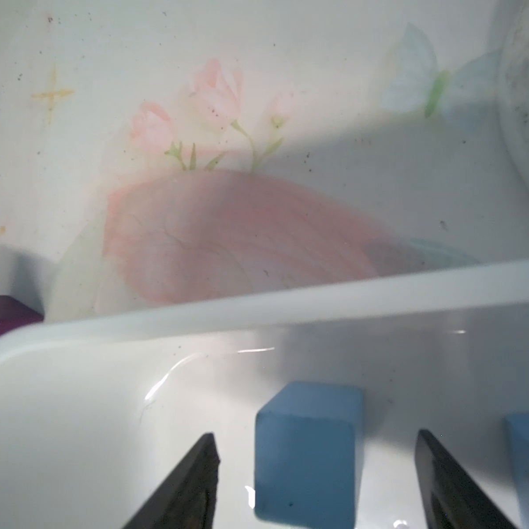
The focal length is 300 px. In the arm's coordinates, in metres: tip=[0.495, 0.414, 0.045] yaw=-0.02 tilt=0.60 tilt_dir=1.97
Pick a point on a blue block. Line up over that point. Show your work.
Blue block: at (307, 453)
Going straight down, the gripper lands at: (311, 444)
Error right in the image ≈ 0.002 m
Error up in the image ≈ 0.003 m
Image right, in the arm's axes = (cos(yaw), sin(yaw)) = (cos(-0.02), sin(-0.02)) = (1.000, -0.020)
Image up, in the arm's axes = (-sin(yaw), cos(yaw)) = (0.020, 1.000)
Move = error right × image right + error up × image up = 0.002 × (1.000, -0.020) + 0.003 × (0.020, 1.000) = (0.002, 0.003) m
Goal = tip + move = (0.495, 0.414) + (0.002, 0.003) = (0.497, 0.417) m
Length of the move = √(0.002² + 0.003²) = 0.004 m
Lined up before the move (within 0.02 m)? 0.004 < 0.02, so yes
